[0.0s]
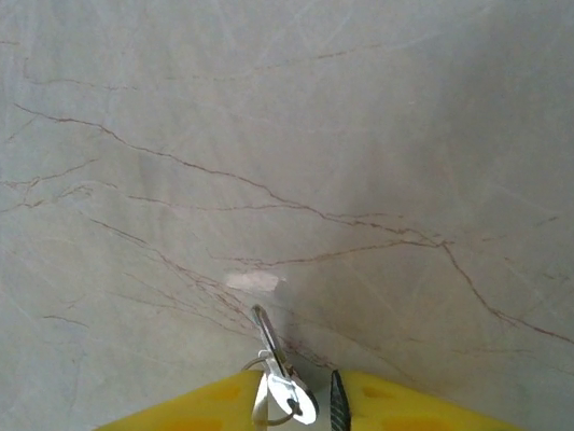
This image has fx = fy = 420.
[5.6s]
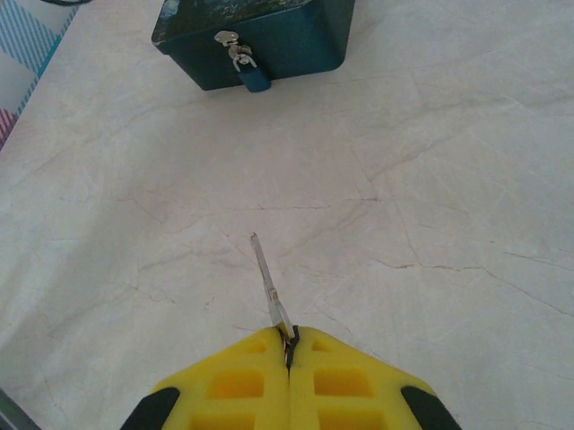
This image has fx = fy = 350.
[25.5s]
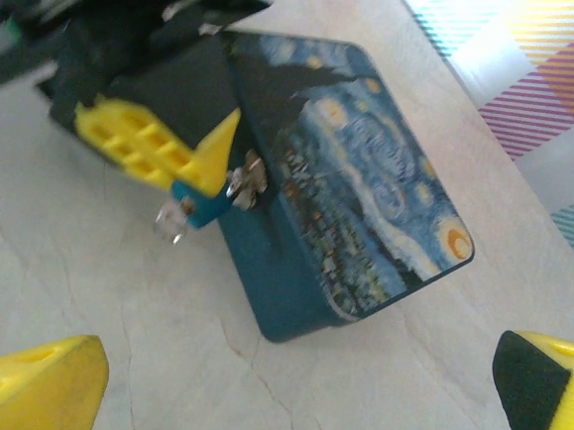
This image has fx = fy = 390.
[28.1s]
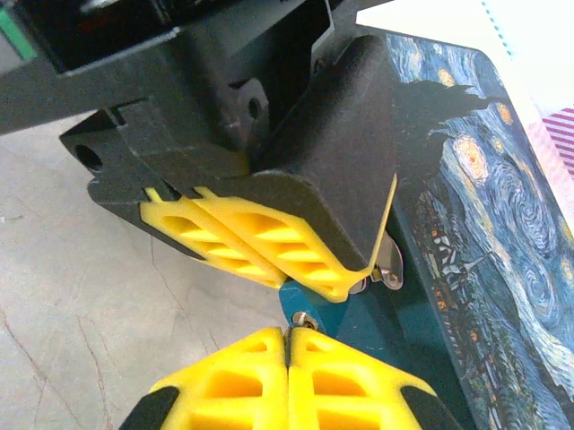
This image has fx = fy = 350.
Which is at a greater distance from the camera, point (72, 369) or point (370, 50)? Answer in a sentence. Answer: Between point (370, 50) and point (72, 369), the one that lies farther from the camera is point (72, 369).
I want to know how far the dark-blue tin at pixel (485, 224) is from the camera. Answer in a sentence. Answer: In this image, the depth of the dark-blue tin at pixel (485, 224) is roughly 140 mm.
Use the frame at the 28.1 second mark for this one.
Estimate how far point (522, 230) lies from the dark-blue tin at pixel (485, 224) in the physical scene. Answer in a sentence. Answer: A straight line from the dark-blue tin at pixel (485, 224) to point (522, 230) would be 30 mm long.
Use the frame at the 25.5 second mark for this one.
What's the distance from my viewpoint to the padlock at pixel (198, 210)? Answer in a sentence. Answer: The camera sees the padlock at pixel (198, 210) at a depth of 182 mm.
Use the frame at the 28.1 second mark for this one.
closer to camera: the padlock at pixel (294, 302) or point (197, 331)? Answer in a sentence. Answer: Comparing the padlock at pixel (294, 302) and point (197, 331), the smaller distance from the camera belongs to the padlock at pixel (294, 302).
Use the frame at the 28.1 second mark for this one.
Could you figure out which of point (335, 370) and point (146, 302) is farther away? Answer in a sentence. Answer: For point (335, 370) versus point (146, 302), the deeper object is point (146, 302).
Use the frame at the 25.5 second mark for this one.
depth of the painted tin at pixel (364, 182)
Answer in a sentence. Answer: The camera sees the painted tin at pixel (364, 182) at a depth of 220 mm.
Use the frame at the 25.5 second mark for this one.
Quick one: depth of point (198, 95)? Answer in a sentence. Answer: Along the camera's viewing axis, point (198, 95) is 157 mm out.
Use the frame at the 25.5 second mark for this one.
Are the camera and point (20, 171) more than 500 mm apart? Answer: No.
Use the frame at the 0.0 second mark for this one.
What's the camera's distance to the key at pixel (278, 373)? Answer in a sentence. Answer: The camera depth at the key at pixel (278, 373) is 92 mm.
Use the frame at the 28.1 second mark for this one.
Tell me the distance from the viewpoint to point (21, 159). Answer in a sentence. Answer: Point (21, 159) is at a depth of 128 mm.
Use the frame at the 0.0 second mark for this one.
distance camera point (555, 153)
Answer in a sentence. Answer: Point (555, 153) is at a depth of 64 mm.
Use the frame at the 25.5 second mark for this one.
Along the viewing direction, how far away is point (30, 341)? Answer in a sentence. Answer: Judging by eye, point (30, 341) is 176 mm from the camera.
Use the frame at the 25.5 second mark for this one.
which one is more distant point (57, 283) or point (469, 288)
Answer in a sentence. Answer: Of point (57, 283) and point (469, 288), the one sitting further away is point (469, 288).
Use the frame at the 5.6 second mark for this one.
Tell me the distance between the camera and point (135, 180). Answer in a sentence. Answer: The camera is separated from point (135, 180) by 391 mm.
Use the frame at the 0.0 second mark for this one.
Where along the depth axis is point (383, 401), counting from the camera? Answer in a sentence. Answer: The camera sees point (383, 401) at a depth of 73 mm.
